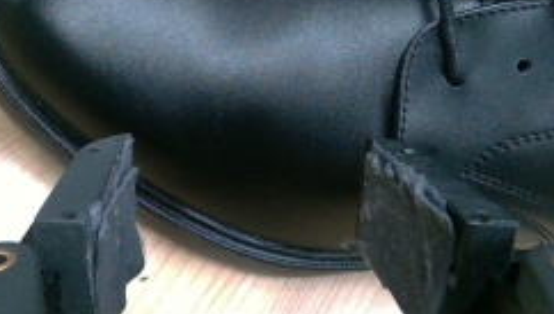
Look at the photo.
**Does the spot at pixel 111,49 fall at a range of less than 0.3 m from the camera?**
yes

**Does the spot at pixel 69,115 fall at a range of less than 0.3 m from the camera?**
yes

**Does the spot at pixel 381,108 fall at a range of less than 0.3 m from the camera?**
yes

